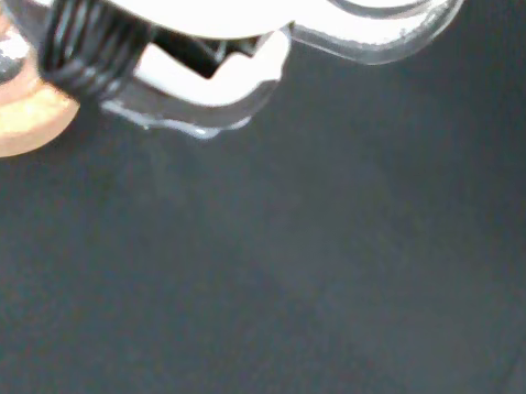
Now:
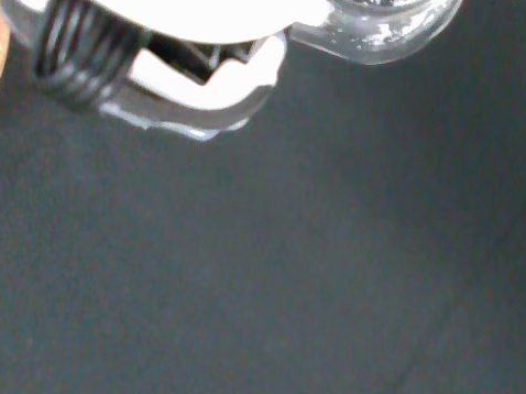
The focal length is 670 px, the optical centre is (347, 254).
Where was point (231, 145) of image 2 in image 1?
[310, 146]
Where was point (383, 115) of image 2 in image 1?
[459, 101]
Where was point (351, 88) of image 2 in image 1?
[424, 77]
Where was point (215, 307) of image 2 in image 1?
[309, 311]
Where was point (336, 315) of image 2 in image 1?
[432, 311]
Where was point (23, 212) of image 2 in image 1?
[116, 230]
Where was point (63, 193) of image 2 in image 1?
[152, 208]
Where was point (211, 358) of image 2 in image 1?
[311, 364]
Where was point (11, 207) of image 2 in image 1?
[104, 226]
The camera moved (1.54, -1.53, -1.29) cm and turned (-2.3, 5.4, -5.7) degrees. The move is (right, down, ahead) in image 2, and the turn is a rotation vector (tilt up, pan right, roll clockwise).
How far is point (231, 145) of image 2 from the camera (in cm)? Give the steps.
In image 1: (310, 146)
Lens distortion: small
Without the rotation = (310, 146) rotated by (2.3, -5.4, 5.7) degrees = (258, 111)
Parallax in y = 111 - 145 = -34 px
Pixels from centre = 111 - 254 = -143 px
Depth = (focal length × move down - pixels from centre × move ahead) / parallax = (670 × (-1.53) - (-143) × (-1.29)) / (-34) = (-1025.1 - 184.47) / (-34) = -1209.57 / (-34) = 35.6 cm
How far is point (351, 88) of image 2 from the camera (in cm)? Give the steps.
In image 1: (424, 77)
Lens distortion: small
Without the rotation = (424, 77) rotated by (2.3, -5.4, 5.7) degrees = (380, 55)
Parallax in y = 55 - 88 = -33 px
Pixels from centre = 55 - 254 = -199 px
Depth = (focal length × move down - pixels from centre × move ahead) / parallax = (670 × (-1.53) - (-199) × (-1.29)) / (-33) = (-1025.1 - 256.71) / (-33) = -1281.81 / (-33) = 38.8 cm
